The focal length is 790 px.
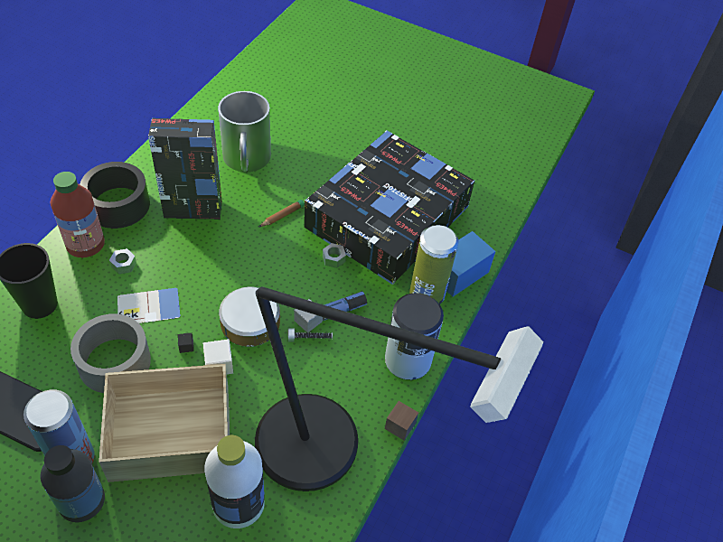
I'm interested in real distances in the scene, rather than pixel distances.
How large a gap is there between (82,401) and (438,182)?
616 millimetres

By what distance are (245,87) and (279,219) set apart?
33.5cm

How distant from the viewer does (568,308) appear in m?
1.98

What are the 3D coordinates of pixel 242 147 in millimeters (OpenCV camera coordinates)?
(-187, -194, 1240)

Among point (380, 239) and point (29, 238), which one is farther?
point (29, 238)

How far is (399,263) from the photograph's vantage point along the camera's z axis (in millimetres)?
1170

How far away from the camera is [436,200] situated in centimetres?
122.4

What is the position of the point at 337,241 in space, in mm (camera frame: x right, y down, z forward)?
(-37, -45, 1219)

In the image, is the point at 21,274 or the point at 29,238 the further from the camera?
the point at 29,238

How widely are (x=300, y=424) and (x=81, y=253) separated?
0.45 m

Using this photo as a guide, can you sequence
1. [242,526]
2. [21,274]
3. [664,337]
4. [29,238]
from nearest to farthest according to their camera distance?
[664,337] < [242,526] < [21,274] < [29,238]

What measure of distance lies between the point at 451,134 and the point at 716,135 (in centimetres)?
44.3

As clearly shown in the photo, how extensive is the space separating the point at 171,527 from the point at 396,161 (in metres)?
0.65

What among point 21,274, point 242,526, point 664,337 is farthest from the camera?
point 21,274

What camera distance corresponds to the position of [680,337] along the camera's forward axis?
0.78 m

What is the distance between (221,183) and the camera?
130.2cm

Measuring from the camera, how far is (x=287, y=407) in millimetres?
1038

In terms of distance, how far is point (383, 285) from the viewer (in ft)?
3.92

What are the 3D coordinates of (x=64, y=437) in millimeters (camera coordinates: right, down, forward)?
(-338, 190, 900)

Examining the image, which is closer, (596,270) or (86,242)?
(86,242)

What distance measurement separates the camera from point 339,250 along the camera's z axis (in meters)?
1.22

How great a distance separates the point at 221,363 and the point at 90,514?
24.4 centimetres

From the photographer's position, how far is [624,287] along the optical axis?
1.62 metres
